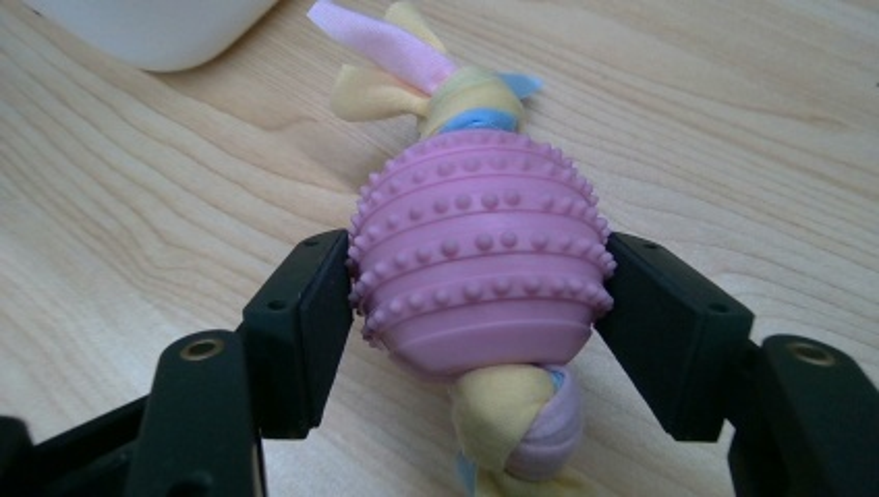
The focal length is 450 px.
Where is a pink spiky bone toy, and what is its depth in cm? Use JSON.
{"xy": [484, 261], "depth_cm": 7.6}
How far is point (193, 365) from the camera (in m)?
0.062
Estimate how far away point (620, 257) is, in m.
0.090
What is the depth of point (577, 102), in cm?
16.4
